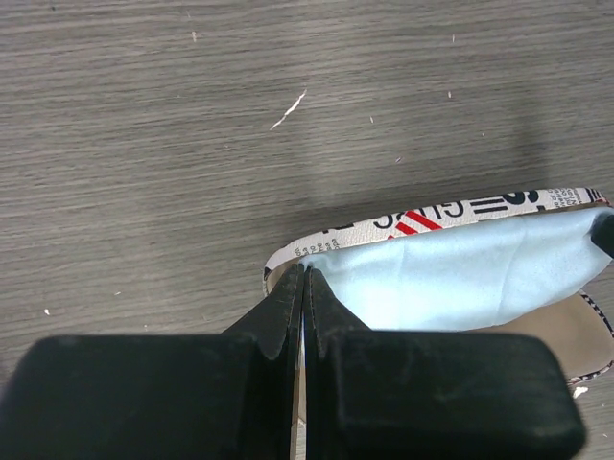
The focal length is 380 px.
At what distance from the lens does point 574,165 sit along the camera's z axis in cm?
20.6

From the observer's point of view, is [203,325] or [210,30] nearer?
[210,30]

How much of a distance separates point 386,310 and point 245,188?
3.56 inches

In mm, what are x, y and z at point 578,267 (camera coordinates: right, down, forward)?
(118, 16, 162)

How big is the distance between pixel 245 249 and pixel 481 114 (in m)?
0.142

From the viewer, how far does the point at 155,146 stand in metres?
0.183

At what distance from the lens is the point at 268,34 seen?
180 millimetres

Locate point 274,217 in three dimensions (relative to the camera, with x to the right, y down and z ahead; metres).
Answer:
(-0.017, -0.007, 0.194)

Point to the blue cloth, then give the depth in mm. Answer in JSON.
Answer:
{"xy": [460, 278], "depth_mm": 165}

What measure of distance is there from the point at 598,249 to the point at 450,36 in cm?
12.2

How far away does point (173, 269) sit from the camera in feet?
0.633

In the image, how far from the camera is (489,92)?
19.5cm

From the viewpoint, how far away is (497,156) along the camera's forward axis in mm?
201

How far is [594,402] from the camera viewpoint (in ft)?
0.756

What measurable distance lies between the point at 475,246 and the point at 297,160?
9.3cm

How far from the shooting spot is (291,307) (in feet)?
0.326
